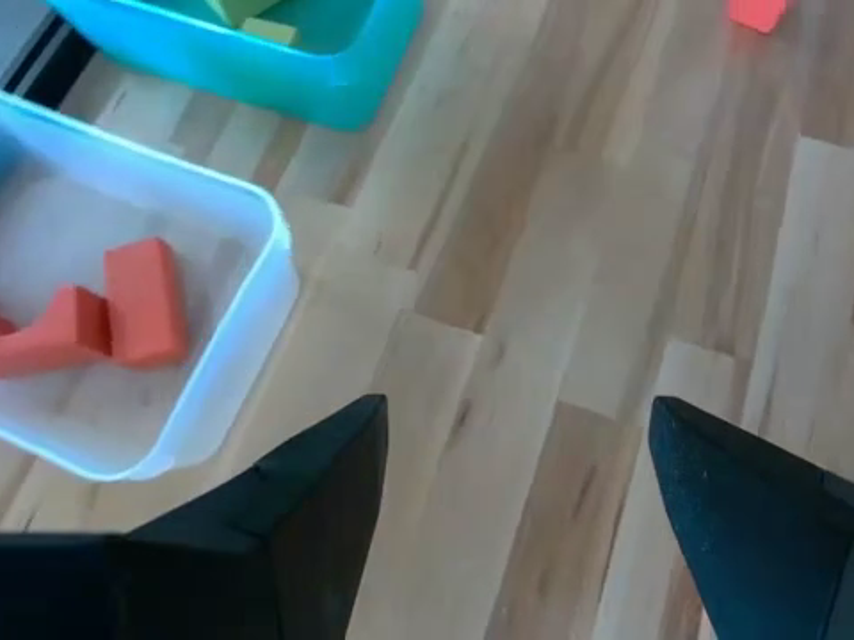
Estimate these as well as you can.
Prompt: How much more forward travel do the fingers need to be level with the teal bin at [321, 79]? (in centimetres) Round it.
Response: 20

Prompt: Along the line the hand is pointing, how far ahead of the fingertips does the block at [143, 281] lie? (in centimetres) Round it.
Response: 17

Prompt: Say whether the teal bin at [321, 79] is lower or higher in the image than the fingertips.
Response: higher

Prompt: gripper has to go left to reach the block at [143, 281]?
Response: yes

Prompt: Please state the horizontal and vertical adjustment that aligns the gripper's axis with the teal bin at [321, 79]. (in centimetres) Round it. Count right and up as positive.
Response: [-9, 7]

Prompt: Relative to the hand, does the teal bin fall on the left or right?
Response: left

